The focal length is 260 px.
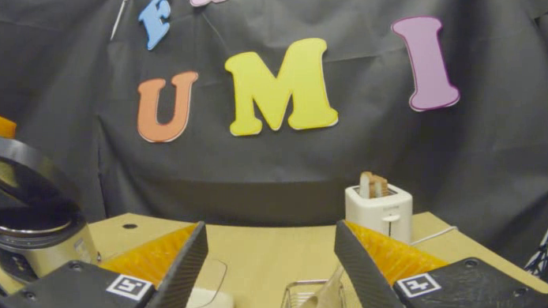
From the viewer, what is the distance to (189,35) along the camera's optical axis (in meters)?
0.97

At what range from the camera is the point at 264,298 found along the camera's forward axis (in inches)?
15.75

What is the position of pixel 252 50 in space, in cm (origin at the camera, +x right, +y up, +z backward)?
(-7.3, 40.1, -82.5)

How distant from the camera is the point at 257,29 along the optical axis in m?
0.82

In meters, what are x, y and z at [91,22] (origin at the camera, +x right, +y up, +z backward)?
(-1.048, 0.824, -1.018)

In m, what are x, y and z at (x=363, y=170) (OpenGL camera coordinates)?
(0.249, -0.056, -0.691)

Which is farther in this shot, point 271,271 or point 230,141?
point 230,141

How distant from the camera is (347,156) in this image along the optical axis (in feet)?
2.30

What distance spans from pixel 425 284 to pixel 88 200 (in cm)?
138.5

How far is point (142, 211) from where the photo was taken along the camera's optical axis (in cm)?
103.1

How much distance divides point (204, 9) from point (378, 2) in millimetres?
727

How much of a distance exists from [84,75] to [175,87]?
60.8cm

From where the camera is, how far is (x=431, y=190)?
63.6cm

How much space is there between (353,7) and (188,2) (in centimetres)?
78.6

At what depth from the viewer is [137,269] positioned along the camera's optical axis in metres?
0.09

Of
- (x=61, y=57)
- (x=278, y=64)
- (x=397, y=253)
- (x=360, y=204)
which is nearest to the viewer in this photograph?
(x=397, y=253)

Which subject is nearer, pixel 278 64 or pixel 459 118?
pixel 459 118

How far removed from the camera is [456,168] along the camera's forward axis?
0.59 metres

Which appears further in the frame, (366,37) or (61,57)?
(61,57)

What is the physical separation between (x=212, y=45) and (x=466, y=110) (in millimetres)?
915

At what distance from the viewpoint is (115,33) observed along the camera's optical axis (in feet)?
3.81

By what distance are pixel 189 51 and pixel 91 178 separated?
2.793 feet

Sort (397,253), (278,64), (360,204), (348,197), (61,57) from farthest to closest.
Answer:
(61,57) > (278,64) > (348,197) > (360,204) > (397,253)
